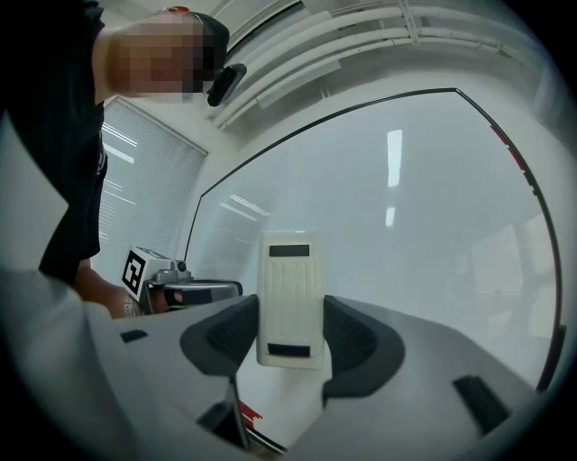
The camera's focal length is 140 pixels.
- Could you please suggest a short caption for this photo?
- Gripper holding an object near a whiteboard
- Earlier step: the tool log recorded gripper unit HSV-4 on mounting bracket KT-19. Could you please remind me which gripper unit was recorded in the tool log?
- HSV-4
- How far is it from the eraser near (289, 296) over to the whiteboard near (407, 225)? Give it in centimeters.
- 20.7 cm
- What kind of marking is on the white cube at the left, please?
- A black and white square marker
- Quick sanity check: pixel (181, 239) more than 200 cm out from the camera? Answer yes or no.
- No
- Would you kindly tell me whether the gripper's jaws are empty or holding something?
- Holding something
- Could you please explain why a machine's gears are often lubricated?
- Lubrication reduces friction and wear between the gear teeth.
- What is the range offset of pixel (206, 133) behind the whiteboard near (407, 225)? Give it in centimeters.
- 96.9 cm
- From where this photo was taken, how far away is the eraser near (289, 296)? Give it in centimeters.
- 9.5 cm
